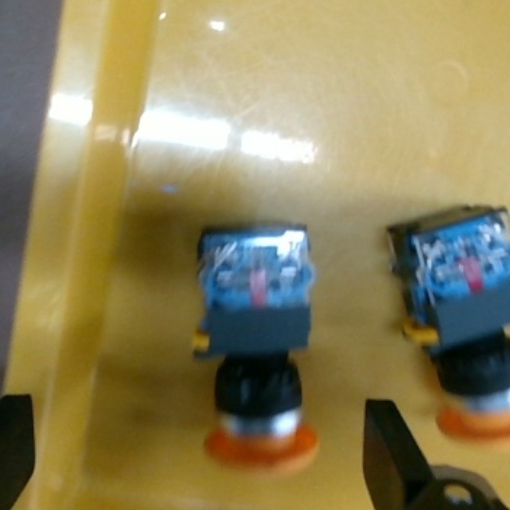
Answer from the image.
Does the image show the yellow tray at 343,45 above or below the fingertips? Above.
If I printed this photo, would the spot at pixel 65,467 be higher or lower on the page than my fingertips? Lower.
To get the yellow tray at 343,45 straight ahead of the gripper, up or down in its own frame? up
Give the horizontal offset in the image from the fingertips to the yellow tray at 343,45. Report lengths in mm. right 48
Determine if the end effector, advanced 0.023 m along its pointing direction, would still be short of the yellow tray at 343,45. Yes.
